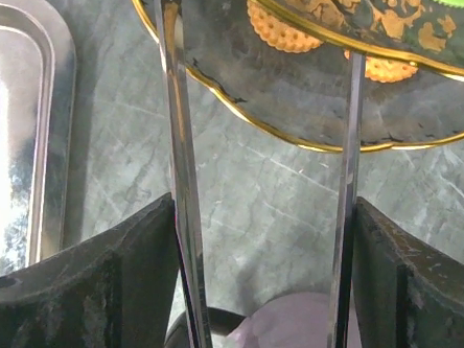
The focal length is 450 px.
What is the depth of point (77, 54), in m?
0.232
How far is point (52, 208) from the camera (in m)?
0.231
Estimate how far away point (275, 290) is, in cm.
24.8
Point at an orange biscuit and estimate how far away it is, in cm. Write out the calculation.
Position in the image: (280, 38)
Endpoints: (249, 16), (308, 51)
Size in pixels = √((308 - 249)² + (51 - 16)²) = 69 px
Actual size ≈ 3.5 cm
Depth = focal length × actual size / size in pixels = 450 × 3.5 / 69 = 22.8 cm
